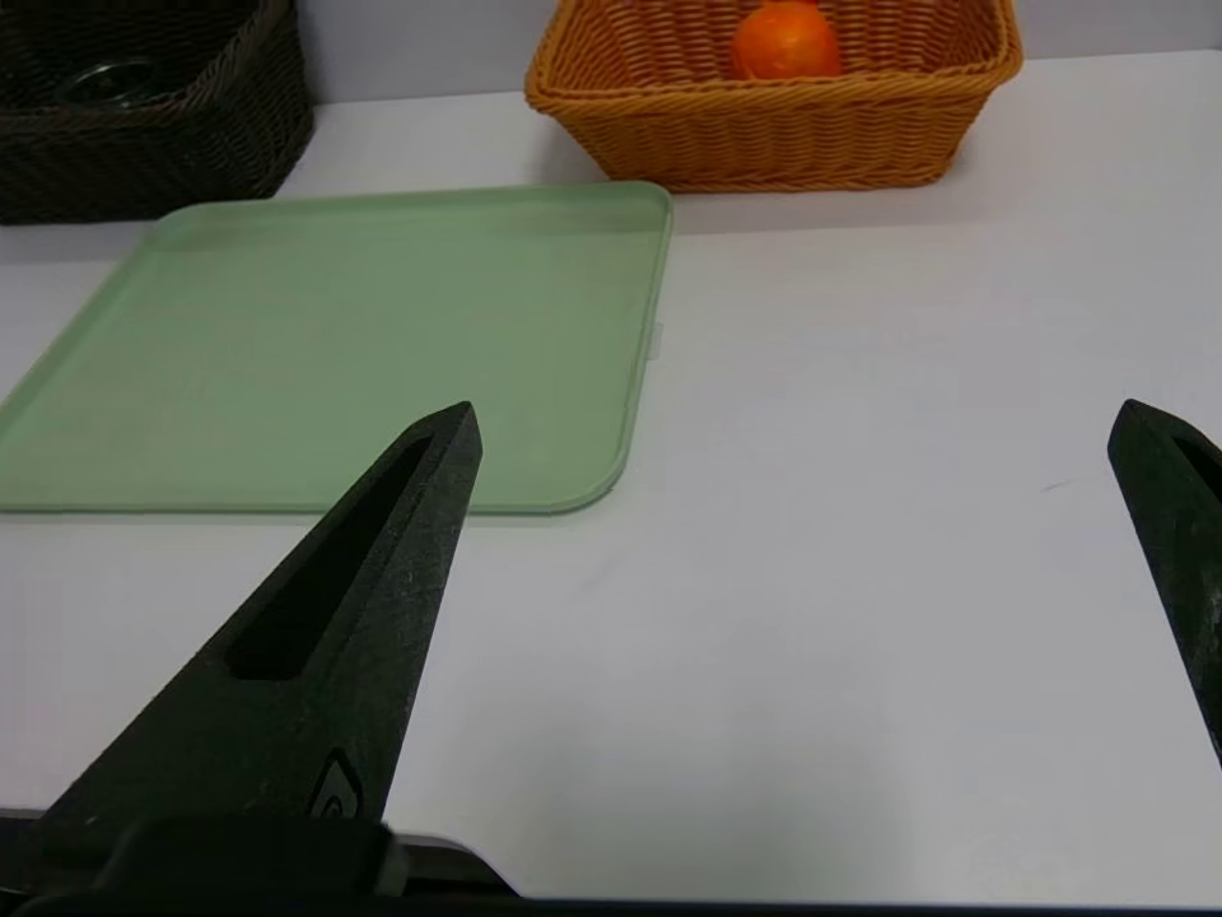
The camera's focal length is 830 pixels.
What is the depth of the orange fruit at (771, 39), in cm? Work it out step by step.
Real size ≈ 6.5 cm
Edges: (733, 39), (835, 39)
Size in pixels = 835 − 733 = 102 px
Distance = focal length × real size / size in pixels = 830 × 6.5 / 102 = 52.9 cm
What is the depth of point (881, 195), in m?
0.53
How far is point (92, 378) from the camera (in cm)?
49.5
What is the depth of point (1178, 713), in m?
0.31
